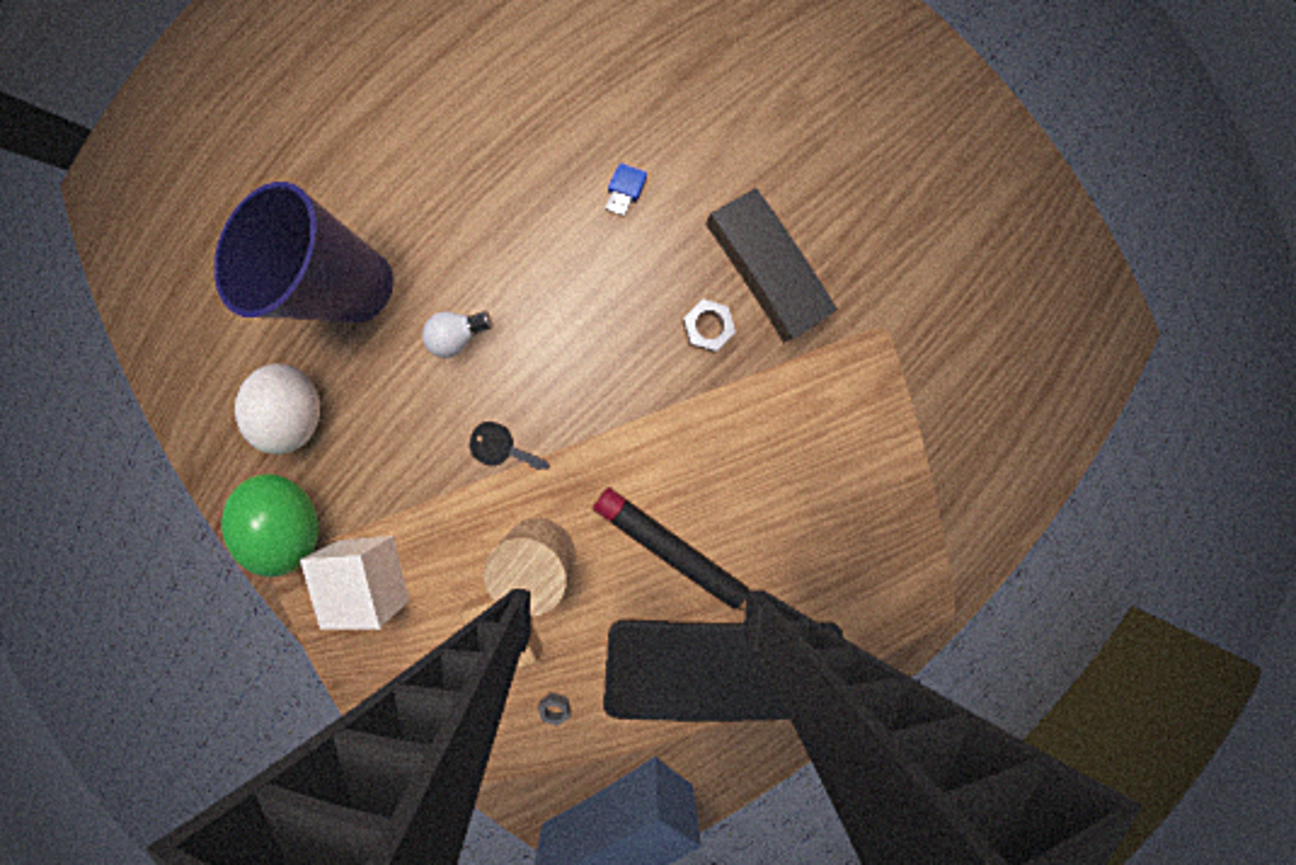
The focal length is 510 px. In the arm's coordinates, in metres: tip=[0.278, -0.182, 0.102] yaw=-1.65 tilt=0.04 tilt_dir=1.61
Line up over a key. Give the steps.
Key: pixel (500, 447)
Going straight down, the gripper lands at: (635, 516)
Gap right in the picture ≈ -0.080 m
Gap up in the picture ≈ 0.036 m
Picture right, in the arm's axes = (cos(yaw), sin(yaw)) = (cos(-1.65), sin(-1.65)) = (-0.079, -0.997)
Picture up, in the arm's axes = (-sin(yaw), cos(yaw)) = (0.997, -0.079)
Move = gap right × picture right + gap up × picture up = -0.080 × (-0.079, -0.997) + 0.036 × (0.997, -0.079) = (0.042, 0.077) m
Target = tip + move = (0.278, -0.182) + (0.042, 0.077) = (0.320, -0.105) m
Distance to move = √(0.042² + 0.077²) = 0.088 m
Lined up before the move (within 0.02 m)? 0.088 ≥ 0.02, so no
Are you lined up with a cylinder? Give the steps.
Cylinder: pixel (531, 563)
Going straight down, the gripper lands at: (635, 516)
Gap right in the picture ≈ -0.053 m
Gap up in the picture ≈ -0.019 m
Picture right, in the arm's axes = (cos(yaw), sin(yaw)) = (cos(-1.65), sin(-1.65)) = (-0.079, -0.997)
Picture up, in the arm's axes = (-sin(yaw), cos(yaw)) = (0.997, -0.079)
Move = gap right × picture right + gap up × picture up = -0.053 × (-0.079, -0.997) + (-0.019) × (0.997, -0.079) = (-0.015, 0.054) m
Target = tip + move = (0.278, -0.182) + (-0.015, 0.054) = (0.263, -0.128) m
Distance to move = √((-0.015)² + 0.054²) = 0.056 m
Lined up (within 0.02 m)? 0.056 ≥ 0.02, so no
